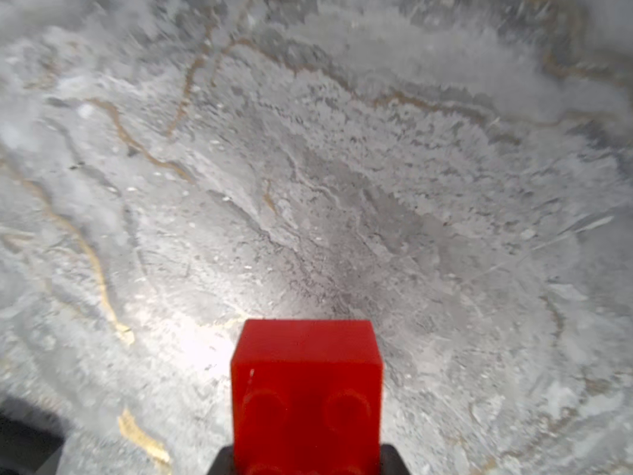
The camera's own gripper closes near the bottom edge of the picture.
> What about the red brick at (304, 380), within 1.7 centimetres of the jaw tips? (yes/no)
No.
